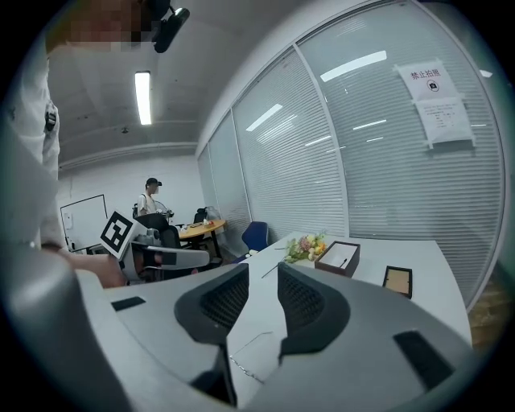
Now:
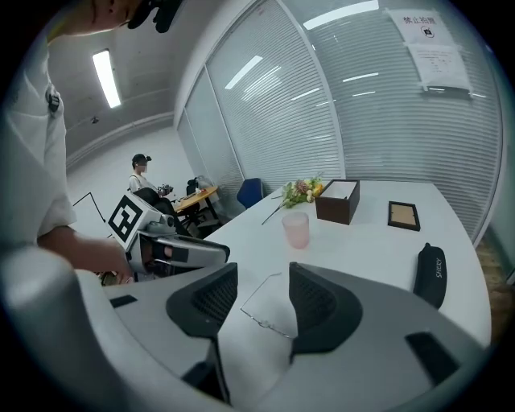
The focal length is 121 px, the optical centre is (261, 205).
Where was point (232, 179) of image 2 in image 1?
[239, 215]
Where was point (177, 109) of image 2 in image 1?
[201, 141]
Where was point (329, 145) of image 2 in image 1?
[336, 200]
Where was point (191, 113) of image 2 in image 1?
[212, 148]
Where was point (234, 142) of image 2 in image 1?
[247, 183]
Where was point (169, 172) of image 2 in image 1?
[181, 196]
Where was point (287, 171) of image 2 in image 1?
[294, 220]
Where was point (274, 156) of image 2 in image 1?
[283, 203]
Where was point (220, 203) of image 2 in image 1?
[223, 236]
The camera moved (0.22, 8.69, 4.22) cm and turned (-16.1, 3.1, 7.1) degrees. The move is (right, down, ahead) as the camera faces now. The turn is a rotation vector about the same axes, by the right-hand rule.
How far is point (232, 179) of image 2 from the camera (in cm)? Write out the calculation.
Same point in image 1: (239, 215)
Lens distortion: small
With the camera's turn undone = (239, 215) rotated by (16.1, -3.1, -7.1) degrees = (231, 184)
Parallax in y = 184 - 179 = 5 px, too small to triangulate
Estimated depth ≈ 172.3 cm
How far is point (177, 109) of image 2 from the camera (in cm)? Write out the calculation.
Same point in image 1: (201, 141)
Lens distortion: too large to triangulate
Estimated depth ≈ 188.7 cm
